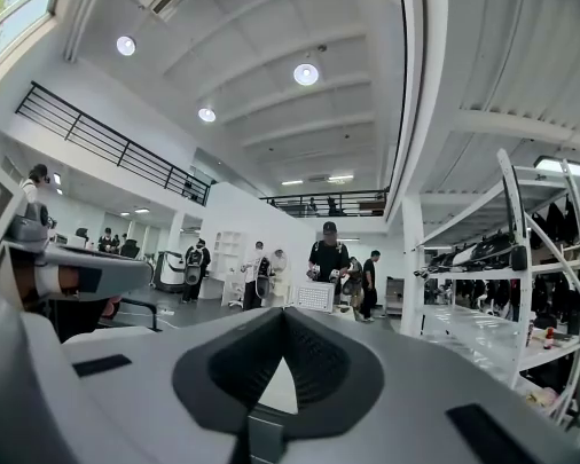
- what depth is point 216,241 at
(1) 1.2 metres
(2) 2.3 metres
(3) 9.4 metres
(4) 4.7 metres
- (4)
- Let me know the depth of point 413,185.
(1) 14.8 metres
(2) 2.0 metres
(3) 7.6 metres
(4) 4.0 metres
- (2)
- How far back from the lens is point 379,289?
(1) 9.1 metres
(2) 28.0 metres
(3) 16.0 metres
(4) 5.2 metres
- (4)
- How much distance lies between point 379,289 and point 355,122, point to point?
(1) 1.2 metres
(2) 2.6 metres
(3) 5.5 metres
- (3)
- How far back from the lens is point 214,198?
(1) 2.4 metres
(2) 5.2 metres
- (2)
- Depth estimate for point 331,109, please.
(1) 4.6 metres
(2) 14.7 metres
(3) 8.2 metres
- (1)
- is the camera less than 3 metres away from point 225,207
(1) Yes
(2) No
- (2)
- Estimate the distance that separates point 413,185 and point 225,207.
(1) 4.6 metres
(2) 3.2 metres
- (1)
